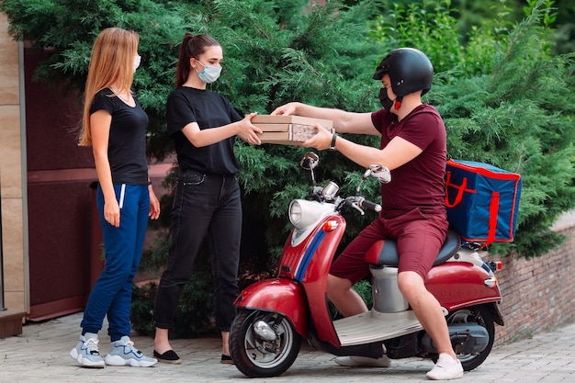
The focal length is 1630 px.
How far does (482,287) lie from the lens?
9588mm

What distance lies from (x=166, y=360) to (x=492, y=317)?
2031 millimetres

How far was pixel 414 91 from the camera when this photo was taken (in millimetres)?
9268

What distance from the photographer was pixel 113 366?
32.3 feet

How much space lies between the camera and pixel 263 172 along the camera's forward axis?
1068 centimetres

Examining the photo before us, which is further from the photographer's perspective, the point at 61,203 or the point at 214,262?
the point at 61,203

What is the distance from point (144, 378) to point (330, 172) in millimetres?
2603

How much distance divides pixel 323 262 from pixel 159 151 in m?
3.60

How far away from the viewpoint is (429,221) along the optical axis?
9.25 metres

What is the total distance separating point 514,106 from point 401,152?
2.82m

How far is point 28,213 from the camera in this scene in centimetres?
1286

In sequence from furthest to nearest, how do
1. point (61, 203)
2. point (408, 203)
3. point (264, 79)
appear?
point (61, 203)
point (264, 79)
point (408, 203)

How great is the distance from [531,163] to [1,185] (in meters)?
4.05

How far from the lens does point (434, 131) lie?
913 centimetres

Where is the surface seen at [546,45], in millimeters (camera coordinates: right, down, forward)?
(2673, -1510, 16869)

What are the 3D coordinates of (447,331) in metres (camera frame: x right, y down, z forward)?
(0.90, 0.78, 9.15)

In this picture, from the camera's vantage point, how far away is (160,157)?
12.5m

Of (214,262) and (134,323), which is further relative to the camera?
(134,323)

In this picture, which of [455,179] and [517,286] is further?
[517,286]

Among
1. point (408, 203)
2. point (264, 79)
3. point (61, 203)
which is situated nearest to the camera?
point (408, 203)

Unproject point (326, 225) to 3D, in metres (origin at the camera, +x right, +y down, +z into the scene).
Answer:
(0.22, 0.19, 9.11)

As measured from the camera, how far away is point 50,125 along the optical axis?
13.1 metres

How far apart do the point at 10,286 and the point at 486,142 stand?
3822mm
